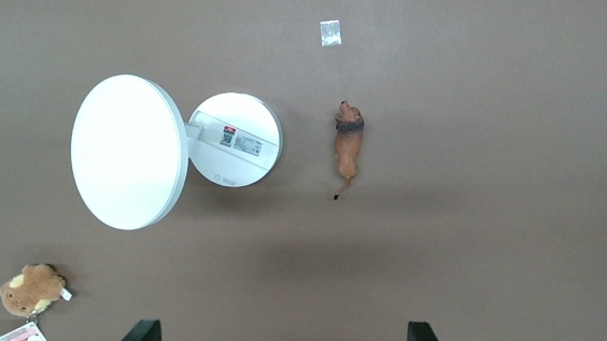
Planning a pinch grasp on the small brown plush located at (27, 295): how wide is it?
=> Somewhere near 8.1 cm.
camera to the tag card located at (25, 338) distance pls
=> I'd say 61.1 cm.
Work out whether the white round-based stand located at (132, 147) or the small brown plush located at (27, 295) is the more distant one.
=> The small brown plush lies farther out.
